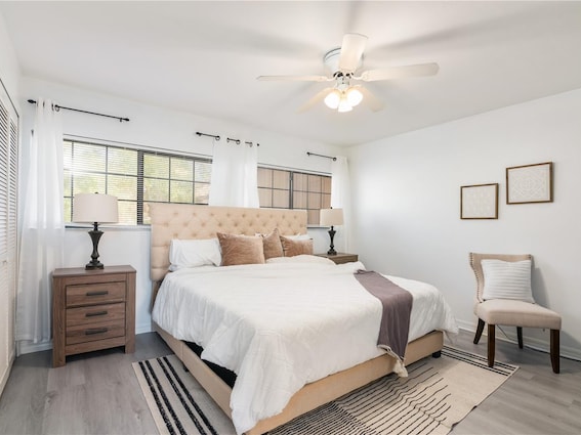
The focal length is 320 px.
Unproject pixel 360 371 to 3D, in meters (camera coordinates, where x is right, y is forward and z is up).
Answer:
(0.47, 2.15, -1.03)

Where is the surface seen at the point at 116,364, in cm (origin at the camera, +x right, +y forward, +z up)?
(-147, 272, -124)

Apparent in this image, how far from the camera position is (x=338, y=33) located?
84.8 inches

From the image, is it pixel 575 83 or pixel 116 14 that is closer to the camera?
pixel 116 14

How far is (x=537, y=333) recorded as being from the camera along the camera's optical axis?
10.7 ft

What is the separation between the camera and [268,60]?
256 centimetres

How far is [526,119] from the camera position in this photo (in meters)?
3.36

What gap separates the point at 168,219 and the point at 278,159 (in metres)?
1.84

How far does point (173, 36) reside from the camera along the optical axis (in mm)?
2259

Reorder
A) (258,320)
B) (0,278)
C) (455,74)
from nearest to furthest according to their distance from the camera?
(258,320) < (0,278) < (455,74)

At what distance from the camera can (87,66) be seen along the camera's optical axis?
272cm

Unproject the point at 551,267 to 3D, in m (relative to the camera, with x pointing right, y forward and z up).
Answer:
(2.60, 3.17, -0.50)

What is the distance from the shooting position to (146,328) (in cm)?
353

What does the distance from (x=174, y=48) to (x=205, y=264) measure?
2.00 m

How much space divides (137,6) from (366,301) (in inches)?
94.5

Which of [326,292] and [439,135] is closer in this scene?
[326,292]

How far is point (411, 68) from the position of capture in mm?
2068

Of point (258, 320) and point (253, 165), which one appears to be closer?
point (258, 320)

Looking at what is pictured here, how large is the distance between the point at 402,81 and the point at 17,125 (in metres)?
3.40

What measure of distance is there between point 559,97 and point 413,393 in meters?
3.12

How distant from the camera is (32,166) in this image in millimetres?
2951

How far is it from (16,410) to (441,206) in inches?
174

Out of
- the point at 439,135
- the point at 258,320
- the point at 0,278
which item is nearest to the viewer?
the point at 258,320
